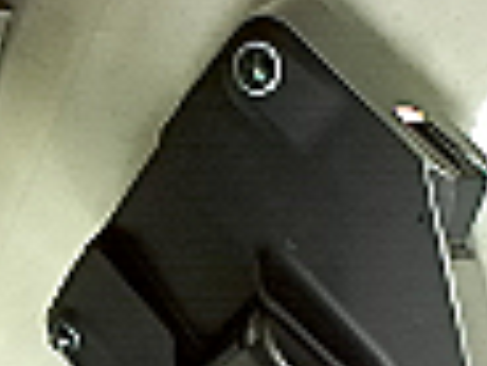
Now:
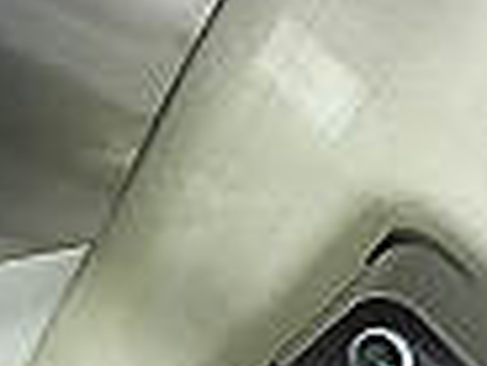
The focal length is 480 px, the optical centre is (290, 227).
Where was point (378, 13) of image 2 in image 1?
out of view
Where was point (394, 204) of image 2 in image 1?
out of view
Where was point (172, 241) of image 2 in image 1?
[87, 35]
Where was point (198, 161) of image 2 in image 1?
out of view
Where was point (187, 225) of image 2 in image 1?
[100, 17]
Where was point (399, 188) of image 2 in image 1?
out of view
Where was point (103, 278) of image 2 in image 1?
[23, 81]
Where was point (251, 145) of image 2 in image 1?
out of view
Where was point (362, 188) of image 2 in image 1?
out of view
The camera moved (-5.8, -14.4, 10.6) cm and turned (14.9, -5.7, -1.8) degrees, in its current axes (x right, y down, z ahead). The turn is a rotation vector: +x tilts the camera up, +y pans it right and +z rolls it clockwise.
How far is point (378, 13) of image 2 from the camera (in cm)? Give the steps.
Match in image 1: out of view, so can't triangulate
Depth ≈ 68.1 cm
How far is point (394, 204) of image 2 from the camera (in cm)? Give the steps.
Match in image 1: out of view, so can't triangulate
Depth ≈ 68.3 cm
